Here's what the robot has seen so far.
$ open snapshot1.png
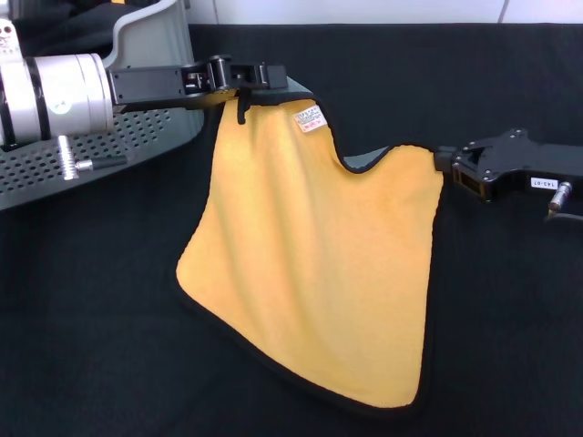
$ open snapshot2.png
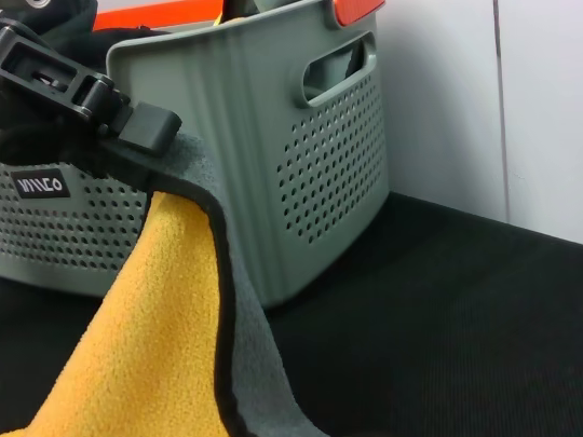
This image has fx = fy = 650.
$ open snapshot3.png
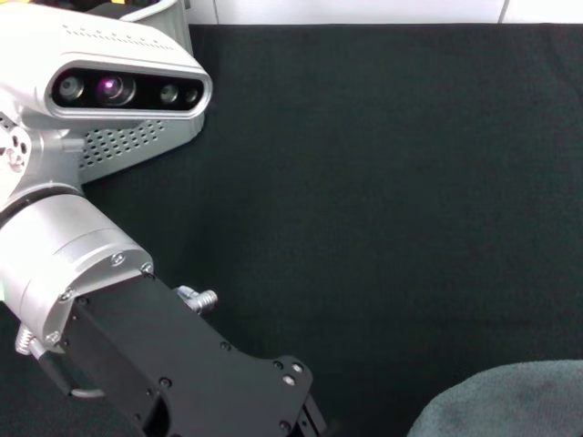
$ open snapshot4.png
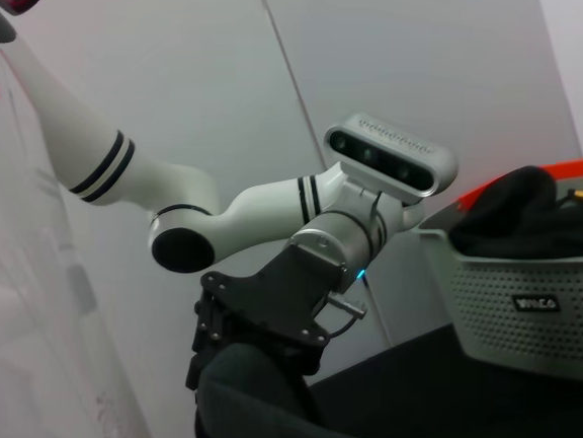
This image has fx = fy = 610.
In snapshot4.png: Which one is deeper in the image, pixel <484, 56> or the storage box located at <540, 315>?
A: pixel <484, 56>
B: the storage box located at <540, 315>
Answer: A
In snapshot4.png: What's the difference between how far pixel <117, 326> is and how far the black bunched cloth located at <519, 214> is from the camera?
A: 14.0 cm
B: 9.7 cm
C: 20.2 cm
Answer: A
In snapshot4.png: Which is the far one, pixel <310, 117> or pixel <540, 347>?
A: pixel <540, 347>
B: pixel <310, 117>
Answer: B
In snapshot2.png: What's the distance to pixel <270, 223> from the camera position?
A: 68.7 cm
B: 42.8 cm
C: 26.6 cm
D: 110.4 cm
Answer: B
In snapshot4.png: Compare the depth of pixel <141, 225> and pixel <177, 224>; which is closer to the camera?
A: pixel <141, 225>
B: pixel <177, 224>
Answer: B
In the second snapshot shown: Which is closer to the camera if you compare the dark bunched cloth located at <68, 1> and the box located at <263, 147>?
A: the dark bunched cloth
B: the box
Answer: B
